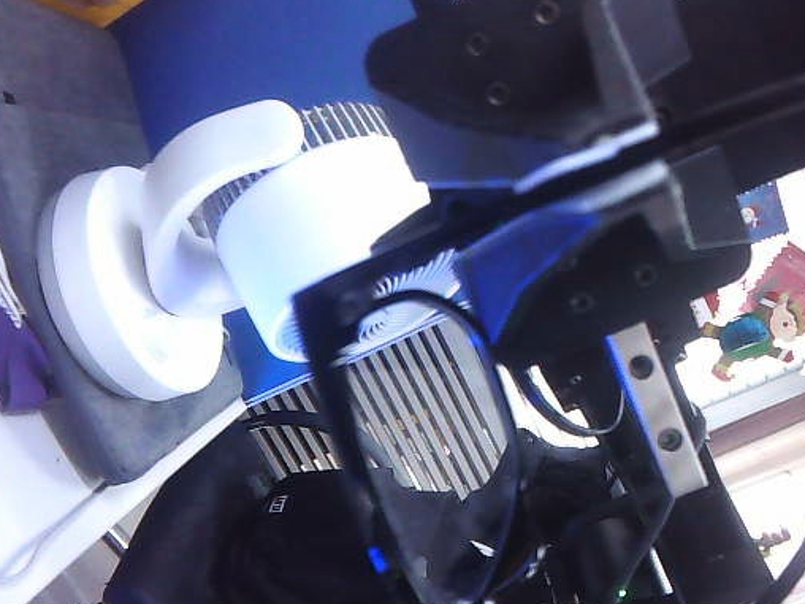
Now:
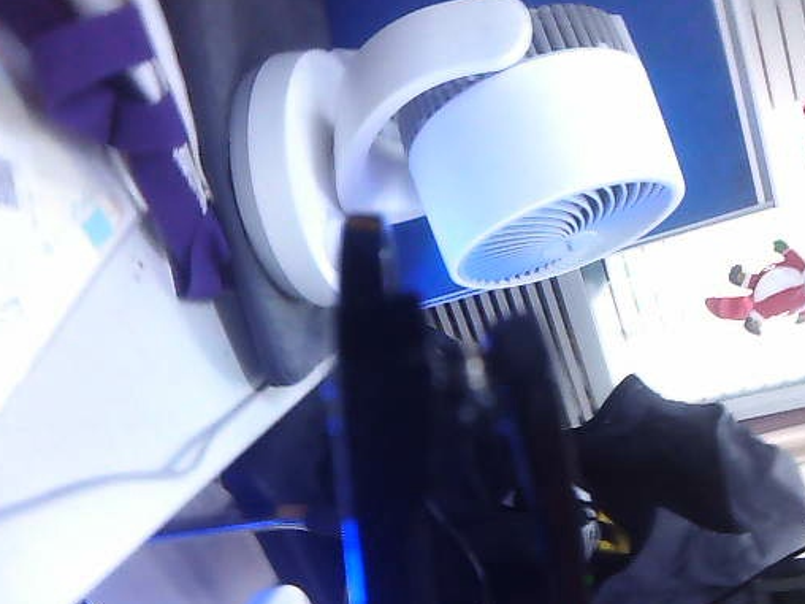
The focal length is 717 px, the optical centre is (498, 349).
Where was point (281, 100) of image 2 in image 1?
[82, 216]
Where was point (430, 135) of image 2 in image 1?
[229, 228]
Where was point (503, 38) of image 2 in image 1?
[274, 137]
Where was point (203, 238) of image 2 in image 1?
[20, 352]
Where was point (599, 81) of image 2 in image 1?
[371, 164]
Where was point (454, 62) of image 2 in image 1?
[234, 162]
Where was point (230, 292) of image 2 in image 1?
[57, 400]
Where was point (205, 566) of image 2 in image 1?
out of view
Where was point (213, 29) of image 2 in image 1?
[10, 161]
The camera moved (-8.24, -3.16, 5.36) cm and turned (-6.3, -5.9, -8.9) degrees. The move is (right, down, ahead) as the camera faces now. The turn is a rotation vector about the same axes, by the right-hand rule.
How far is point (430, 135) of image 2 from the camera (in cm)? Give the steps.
Match in image 1: (229, 228)
Lens distortion: small
Without the rotation = (229, 228) rotated by (6.3, 5.9, 8.9) degrees = (332, 116)
Shift in x = 332 - 430 = -98 px
Pixels from centre = 332 - 498 = -166 px
Depth = (focal length × move right - pixels from centre × move ahead) / shift = (717 × (-8.24) - (-166) × 5.36) / (-98) = (-5908.08 - (-889.76)) / (-98) = -5018.32 / (-98) = 51.2 cm
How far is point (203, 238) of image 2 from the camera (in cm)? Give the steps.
Match in image 1: (20, 352)
Lens distortion: small
Without the rotation = (20, 352) rotated by (6.3, 5.9, 8.9) degrees = (126, 210)
Shift in x = 126 - 203 = -77 px
Pixels from centre = 126 - 498 = -372 px
Depth = (focal length × move right - pixels from centre × move ahead) / shift = (717 × (-8.24) - (-372) × 5.36) / (-77) = (-5908.08 - (-1993.92)) / (-77) = -3914.16 / (-77) = 50.8 cm
